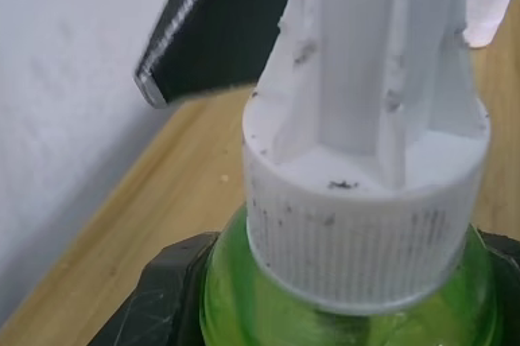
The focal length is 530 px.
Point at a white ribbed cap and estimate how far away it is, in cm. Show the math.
Location: (368, 125)
Opposite edges: (252, 98), (477, 98)
Apparent size = 477 - 252 = 225 px
Physical size ≈ 2.5 cm
Distance from the camera = focal length · physical size / apparent size = 530 · 2.5 / 225 = 5.9 cm
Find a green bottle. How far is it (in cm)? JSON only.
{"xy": [350, 317], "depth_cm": 6.2}
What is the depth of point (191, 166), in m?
0.28
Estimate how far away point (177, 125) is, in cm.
30.6
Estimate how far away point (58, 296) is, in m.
0.23
